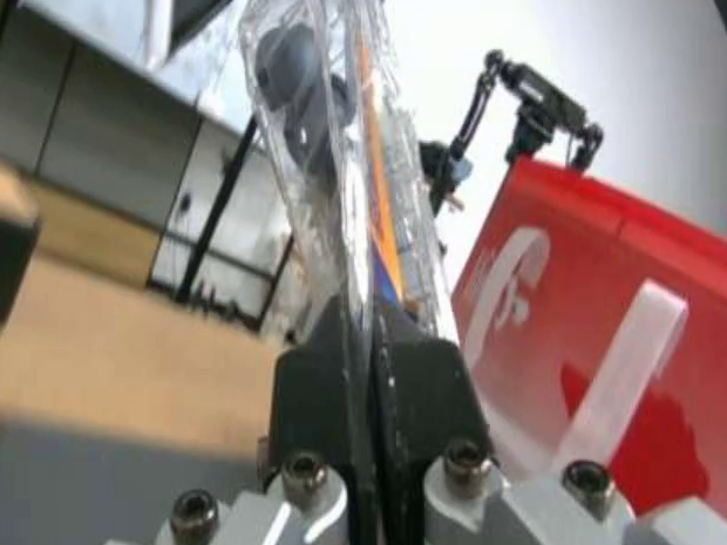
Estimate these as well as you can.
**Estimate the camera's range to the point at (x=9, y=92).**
Estimated at 2.10m.

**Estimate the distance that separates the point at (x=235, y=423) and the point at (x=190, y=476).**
They're about 0.10m apart.

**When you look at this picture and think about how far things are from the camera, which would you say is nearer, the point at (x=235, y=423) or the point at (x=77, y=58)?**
Going with the point at (x=235, y=423).

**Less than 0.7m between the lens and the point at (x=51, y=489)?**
yep

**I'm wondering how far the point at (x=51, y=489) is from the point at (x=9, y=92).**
Around 2.21m, point to point.

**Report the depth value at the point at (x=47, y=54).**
The camera is 2.13m from the point at (x=47, y=54).

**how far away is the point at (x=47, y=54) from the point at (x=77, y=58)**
They're about 0.11m apart.

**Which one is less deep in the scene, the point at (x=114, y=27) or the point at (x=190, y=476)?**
The point at (x=190, y=476) is closer to the camera.

